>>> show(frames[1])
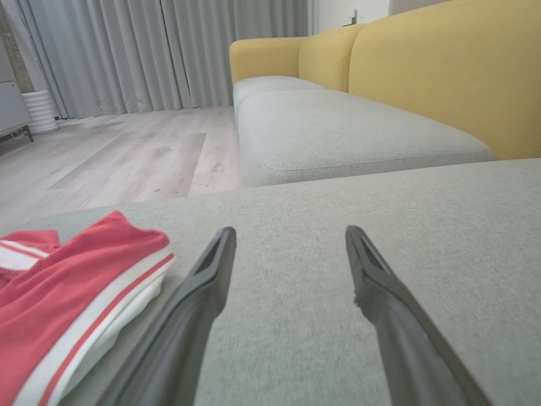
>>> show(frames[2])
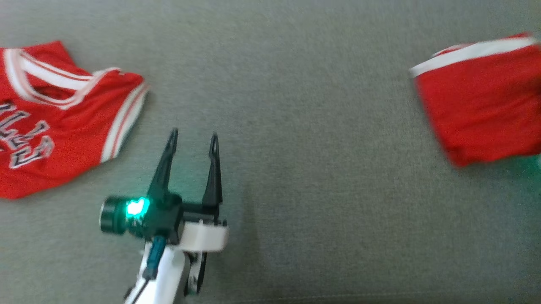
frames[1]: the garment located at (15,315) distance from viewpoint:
15.4 centimetres
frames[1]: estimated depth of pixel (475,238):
21.8 centimetres
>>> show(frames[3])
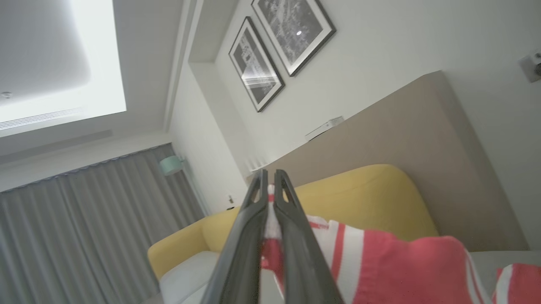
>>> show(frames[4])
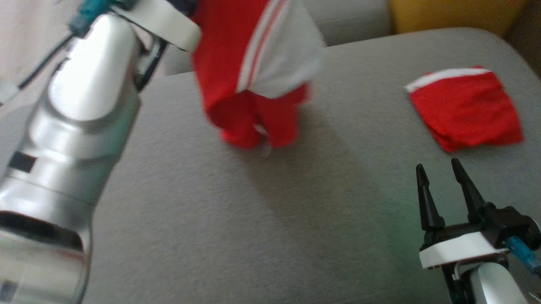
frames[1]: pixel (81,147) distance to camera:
215.0 centimetres
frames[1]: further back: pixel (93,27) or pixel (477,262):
pixel (93,27)
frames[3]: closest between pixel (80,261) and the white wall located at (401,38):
the white wall located at (401,38)
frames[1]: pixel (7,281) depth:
20.5 centimetres
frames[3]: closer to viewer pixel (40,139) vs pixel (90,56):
pixel (90,56)
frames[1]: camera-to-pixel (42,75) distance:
313.9 centimetres
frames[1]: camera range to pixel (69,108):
331.0 centimetres
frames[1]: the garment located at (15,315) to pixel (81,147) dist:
241.8 centimetres
